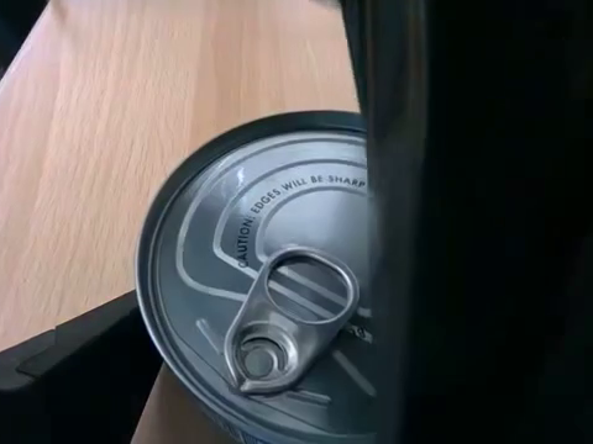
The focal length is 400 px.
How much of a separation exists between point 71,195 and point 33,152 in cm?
2.9

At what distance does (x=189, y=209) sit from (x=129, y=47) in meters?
0.135

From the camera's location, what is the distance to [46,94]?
16.3 cm

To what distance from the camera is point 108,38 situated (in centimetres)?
18.8

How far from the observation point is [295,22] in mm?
198

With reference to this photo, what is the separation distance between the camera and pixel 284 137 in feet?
0.318

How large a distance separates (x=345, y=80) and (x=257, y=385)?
0.139 m

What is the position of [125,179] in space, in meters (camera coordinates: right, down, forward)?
(-0.059, -0.015, 0.136)

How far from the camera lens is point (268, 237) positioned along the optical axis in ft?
0.273

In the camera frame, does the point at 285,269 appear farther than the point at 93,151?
No

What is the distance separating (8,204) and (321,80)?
0.413 feet

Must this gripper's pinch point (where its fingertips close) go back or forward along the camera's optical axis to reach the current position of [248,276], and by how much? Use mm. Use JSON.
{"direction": "back", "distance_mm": 31}

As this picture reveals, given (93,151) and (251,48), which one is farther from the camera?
(251,48)

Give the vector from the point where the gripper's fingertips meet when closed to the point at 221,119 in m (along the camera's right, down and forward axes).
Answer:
(-0.038, -0.060, 0.046)

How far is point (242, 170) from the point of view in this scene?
93 mm

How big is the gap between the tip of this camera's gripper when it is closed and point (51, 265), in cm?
8.1

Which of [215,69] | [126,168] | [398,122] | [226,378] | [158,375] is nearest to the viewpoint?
[398,122]

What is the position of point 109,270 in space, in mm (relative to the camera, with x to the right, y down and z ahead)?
(-55, 14, 115)

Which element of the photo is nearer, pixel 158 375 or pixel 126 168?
pixel 158 375

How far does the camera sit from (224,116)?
157 millimetres

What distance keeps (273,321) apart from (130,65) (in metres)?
0.153

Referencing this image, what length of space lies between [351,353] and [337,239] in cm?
2.3

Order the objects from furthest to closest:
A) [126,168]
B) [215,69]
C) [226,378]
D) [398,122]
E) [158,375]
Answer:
1. [215,69]
2. [126,168]
3. [158,375]
4. [226,378]
5. [398,122]

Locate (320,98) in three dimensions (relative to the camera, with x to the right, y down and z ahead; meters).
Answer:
(0.010, -0.051, 0.164)

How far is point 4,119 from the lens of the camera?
0.505 feet

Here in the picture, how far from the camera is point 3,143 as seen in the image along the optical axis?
0.146 meters
